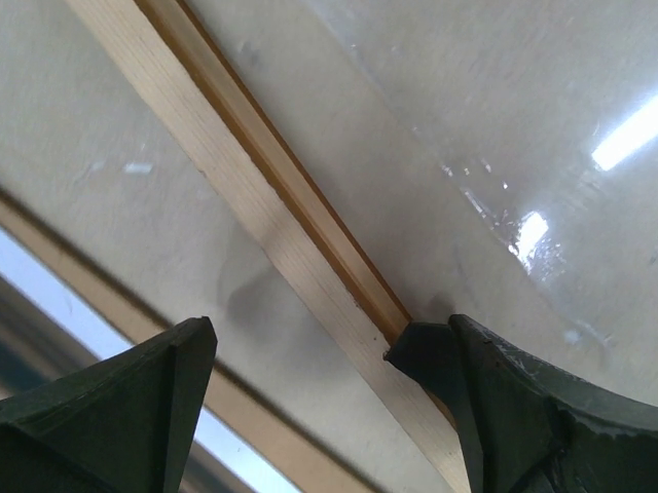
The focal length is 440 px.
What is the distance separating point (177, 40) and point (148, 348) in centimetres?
8.6

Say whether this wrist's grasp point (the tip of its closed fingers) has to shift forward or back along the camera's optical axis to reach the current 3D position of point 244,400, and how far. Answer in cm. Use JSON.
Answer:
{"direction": "forward", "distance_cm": 2.6}

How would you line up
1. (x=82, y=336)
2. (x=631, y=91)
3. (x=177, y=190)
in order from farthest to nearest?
(x=82, y=336) → (x=177, y=190) → (x=631, y=91)

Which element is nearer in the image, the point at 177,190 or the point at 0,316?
the point at 177,190

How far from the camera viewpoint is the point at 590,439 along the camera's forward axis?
6.1cm

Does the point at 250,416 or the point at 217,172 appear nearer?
the point at 217,172

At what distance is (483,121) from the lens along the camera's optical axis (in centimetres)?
12.4

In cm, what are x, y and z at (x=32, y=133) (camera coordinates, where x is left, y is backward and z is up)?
(9.6, -14.7, 3.7)

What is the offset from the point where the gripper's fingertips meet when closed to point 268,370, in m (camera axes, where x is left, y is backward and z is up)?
(0.022, -0.019, -0.020)

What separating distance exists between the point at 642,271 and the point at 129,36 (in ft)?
0.560

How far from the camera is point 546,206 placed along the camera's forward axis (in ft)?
0.428

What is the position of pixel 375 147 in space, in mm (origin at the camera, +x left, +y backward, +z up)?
(-14, -132, 30)

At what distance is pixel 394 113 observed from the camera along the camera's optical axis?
0.127m

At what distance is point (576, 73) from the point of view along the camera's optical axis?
11.6 centimetres

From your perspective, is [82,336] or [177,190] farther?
[82,336]

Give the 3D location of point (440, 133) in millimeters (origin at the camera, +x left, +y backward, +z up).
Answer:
(-33, -127, 33)

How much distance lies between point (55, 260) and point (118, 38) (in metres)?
0.081

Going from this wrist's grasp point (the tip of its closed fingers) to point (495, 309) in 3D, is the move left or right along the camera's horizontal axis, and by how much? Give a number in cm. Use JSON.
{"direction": "right", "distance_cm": 5.6}

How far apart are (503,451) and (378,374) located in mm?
51

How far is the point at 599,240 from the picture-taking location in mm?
132

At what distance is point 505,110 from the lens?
0.402 ft

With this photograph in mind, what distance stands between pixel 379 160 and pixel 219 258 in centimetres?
6.4

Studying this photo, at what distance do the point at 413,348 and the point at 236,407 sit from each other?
0.082 metres

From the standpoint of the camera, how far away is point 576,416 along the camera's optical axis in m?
0.066

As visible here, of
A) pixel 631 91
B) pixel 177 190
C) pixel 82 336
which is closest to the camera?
pixel 631 91

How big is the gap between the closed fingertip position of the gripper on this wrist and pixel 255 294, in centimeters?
2.8

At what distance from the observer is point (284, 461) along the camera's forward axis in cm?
18.4
